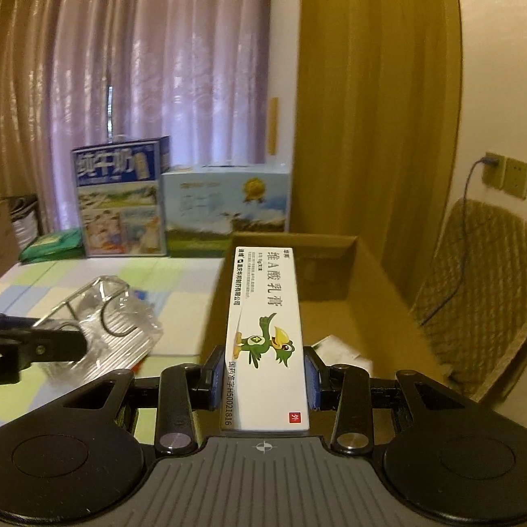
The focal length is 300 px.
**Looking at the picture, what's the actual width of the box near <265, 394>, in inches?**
roughly 1.3 in

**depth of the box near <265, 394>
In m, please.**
roughly 0.115 m

